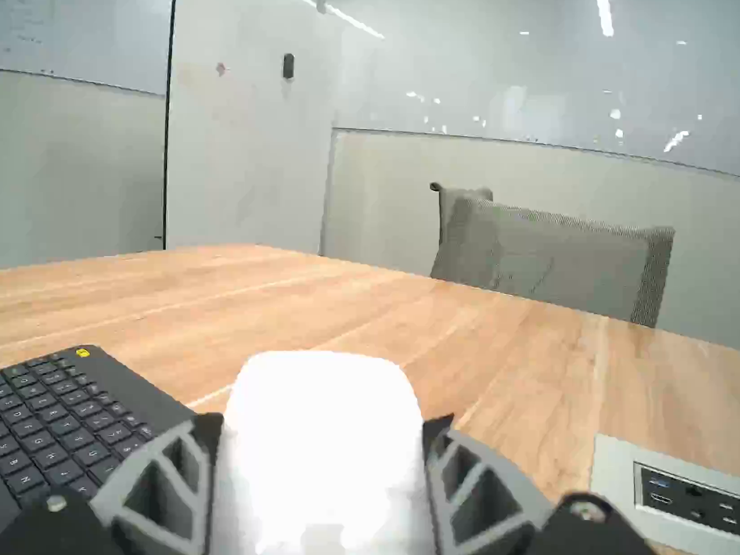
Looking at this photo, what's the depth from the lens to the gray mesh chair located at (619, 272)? About 79.5 cm.
